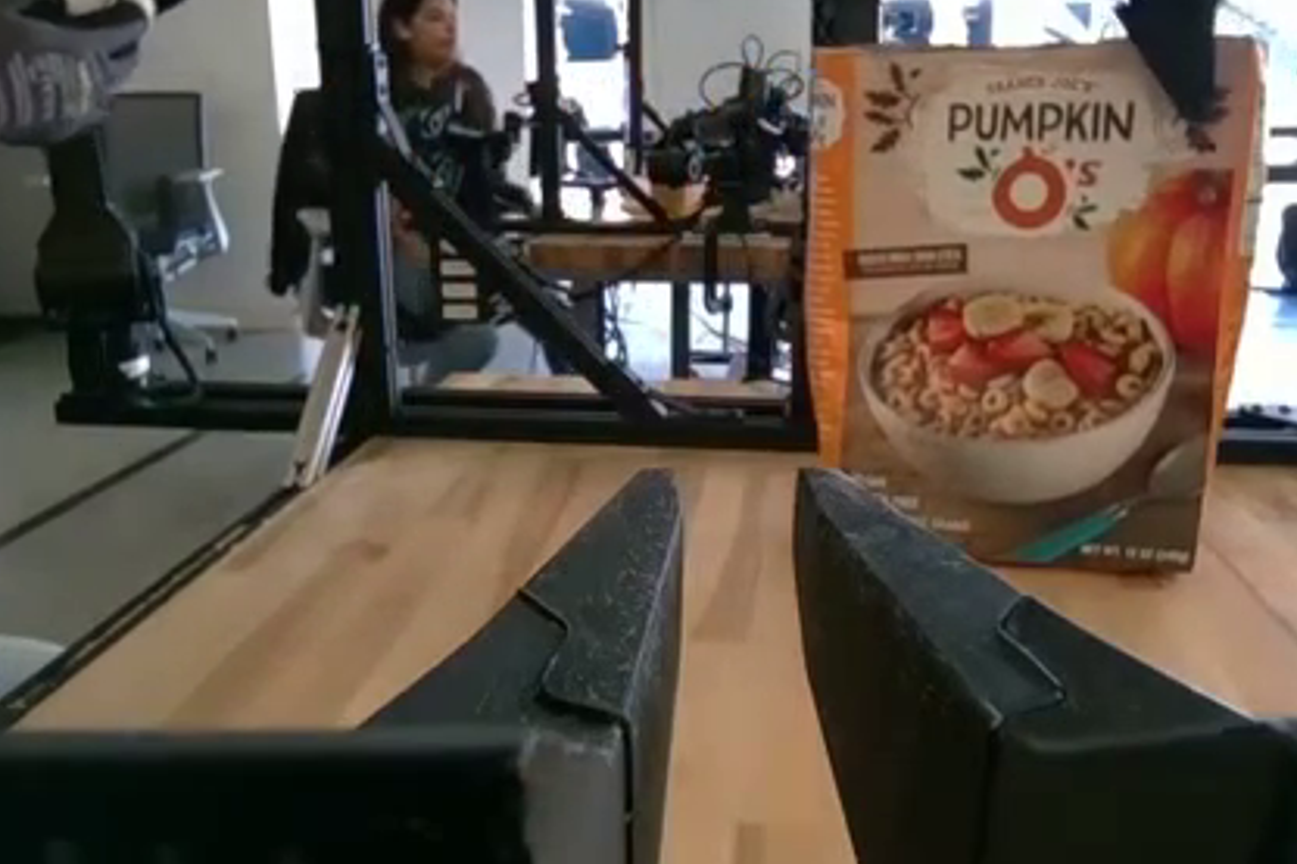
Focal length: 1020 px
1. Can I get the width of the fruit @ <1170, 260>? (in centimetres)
6 cm
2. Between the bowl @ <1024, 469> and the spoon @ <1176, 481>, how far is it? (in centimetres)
8 cm
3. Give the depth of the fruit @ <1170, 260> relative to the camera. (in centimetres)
51 cm
